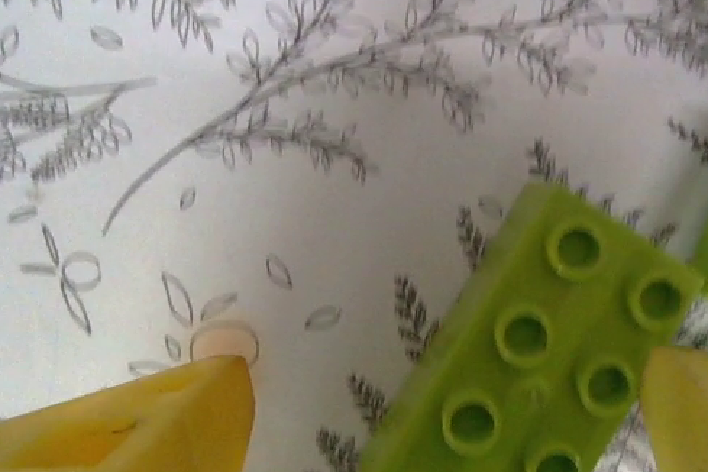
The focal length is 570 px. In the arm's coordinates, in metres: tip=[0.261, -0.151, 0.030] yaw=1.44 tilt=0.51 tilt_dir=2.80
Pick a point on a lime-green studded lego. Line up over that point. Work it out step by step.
Lime-green studded lego: pixel (497, 429)
Going straight down, the gripper lands at: (447, 379)
Error right in the image ≈ 0.008 m
Error up in the image ≈ -0.008 m
Image right, in the arm's axes = (cos(yaw), sin(yaw)) = (cos(1.44), sin(1.44)) = (0.130, 0.991)
Image up, in the arm's axes = (-sin(yaw), cos(yaw)) = (-0.991, 0.130)
Move = error right × image right + error up × image up = 0.008 × (0.130, 0.991) + (-0.008) × (-0.991, 0.130) = (0.009, 0.007) m
New position = tip + move = (0.261, -0.151) + (0.009, 0.007) = (0.270, -0.144) m
Length of the move = √(0.009² + 0.007²) = 0.011 m
Lined up before the move (within 0.02 m)? 0.011 < 0.02, so yes
